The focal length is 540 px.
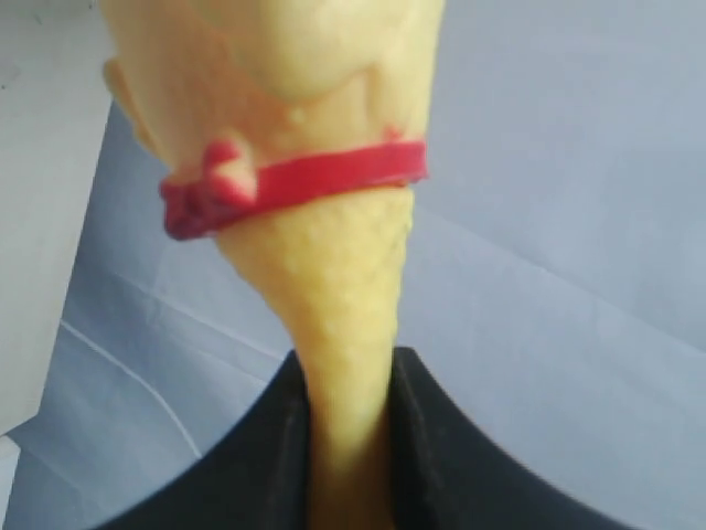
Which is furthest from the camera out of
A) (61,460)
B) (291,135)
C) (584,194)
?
(61,460)

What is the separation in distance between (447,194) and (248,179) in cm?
39.6

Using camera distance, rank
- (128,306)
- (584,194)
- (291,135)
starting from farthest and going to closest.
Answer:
(128,306), (584,194), (291,135)

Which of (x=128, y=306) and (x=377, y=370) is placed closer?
(x=377, y=370)

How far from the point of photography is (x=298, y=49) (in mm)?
75

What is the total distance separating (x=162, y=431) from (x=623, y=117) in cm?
59.8

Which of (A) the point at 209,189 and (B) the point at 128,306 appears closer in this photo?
(A) the point at 209,189

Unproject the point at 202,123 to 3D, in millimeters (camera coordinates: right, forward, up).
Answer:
(-23, 85, 18)

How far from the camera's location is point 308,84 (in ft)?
0.26

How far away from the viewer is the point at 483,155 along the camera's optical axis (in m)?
0.45

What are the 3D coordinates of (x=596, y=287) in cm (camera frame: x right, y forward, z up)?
(19.4, 43.4, -3.6)

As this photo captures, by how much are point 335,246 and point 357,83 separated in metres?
0.03

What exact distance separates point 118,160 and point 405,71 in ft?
1.91

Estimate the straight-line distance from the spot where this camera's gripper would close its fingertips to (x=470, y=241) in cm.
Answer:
36.2

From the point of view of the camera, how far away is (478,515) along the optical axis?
6.1cm

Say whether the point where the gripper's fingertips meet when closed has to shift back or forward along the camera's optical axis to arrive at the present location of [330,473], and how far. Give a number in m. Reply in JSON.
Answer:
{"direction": "back", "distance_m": 0.026}

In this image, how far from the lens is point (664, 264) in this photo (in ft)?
1.36

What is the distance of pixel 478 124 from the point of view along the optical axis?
0.45m

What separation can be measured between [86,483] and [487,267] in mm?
625

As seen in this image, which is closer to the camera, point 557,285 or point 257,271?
point 257,271

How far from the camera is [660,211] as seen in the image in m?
0.41

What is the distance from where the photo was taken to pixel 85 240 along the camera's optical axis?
0.64 m

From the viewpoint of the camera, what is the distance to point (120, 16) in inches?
3.19

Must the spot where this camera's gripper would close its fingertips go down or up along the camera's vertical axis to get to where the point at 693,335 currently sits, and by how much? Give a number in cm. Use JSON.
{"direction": "down", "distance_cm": 3.8}

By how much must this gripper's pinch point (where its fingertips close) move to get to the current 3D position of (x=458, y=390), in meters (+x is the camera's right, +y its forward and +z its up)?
(0.097, 0.370, -0.102)

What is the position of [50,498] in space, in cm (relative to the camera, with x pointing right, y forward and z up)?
(-42.4, 77.2, -36.2)

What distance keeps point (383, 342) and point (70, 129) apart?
16.72 inches
